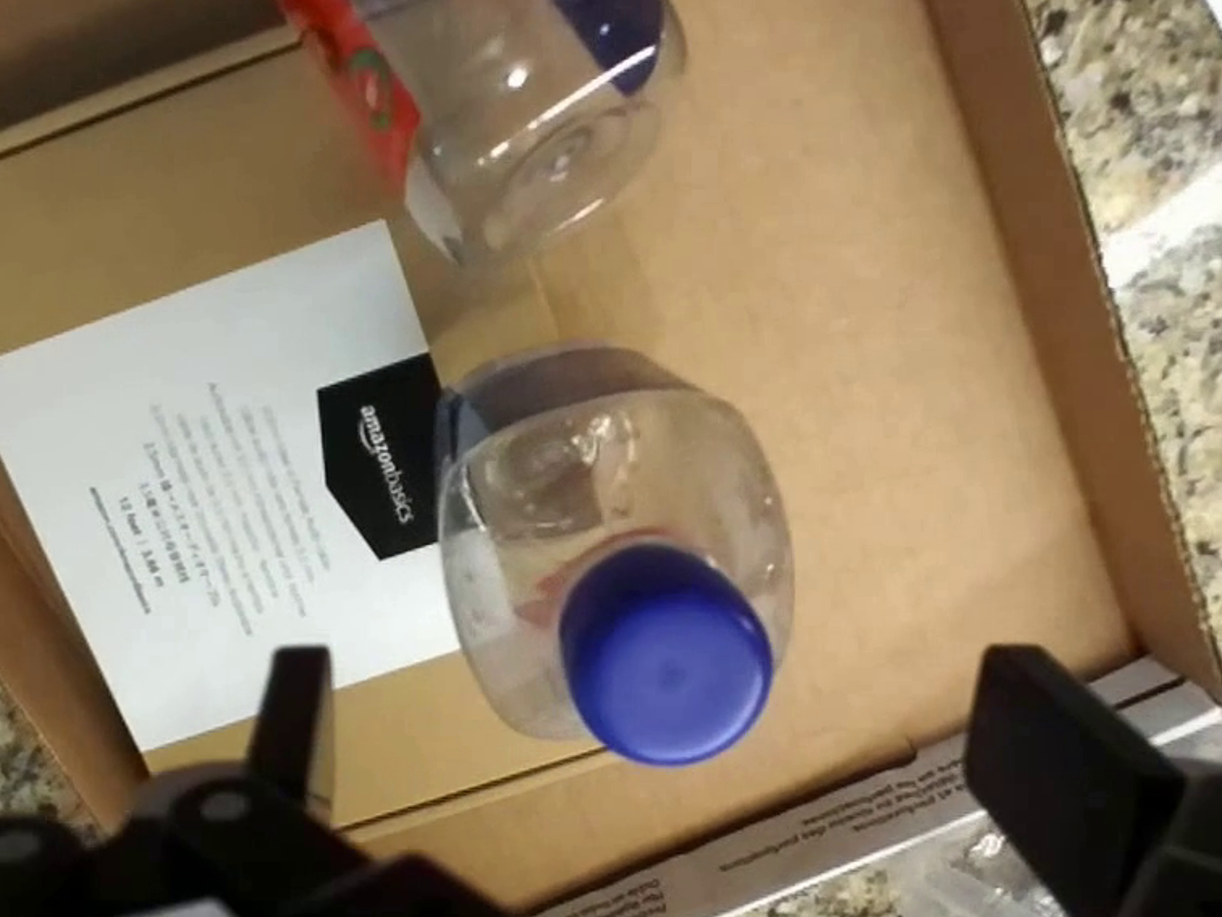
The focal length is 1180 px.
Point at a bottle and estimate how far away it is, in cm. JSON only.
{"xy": [616, 550], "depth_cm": 18.6}
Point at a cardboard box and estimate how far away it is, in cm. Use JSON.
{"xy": [839, 259], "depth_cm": 34.5}
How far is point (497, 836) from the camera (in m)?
0.411
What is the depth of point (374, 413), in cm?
33.8
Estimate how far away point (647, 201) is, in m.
0.340
